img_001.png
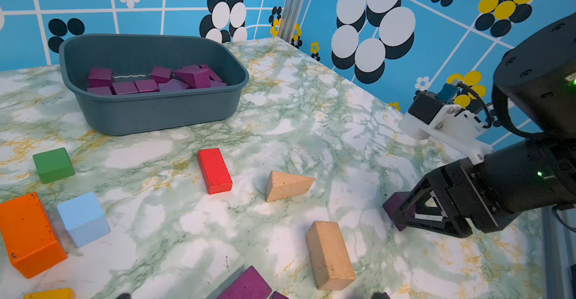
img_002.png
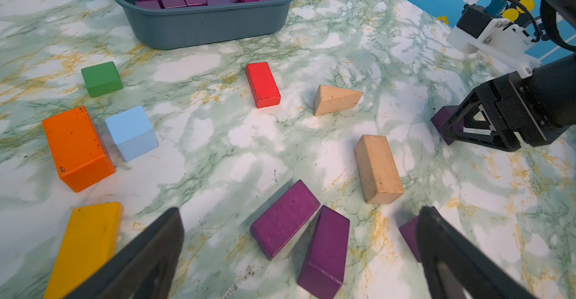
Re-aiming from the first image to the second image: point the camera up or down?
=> down
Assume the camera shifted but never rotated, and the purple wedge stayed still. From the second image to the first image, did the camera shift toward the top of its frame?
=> yes
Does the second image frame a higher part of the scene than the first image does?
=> no
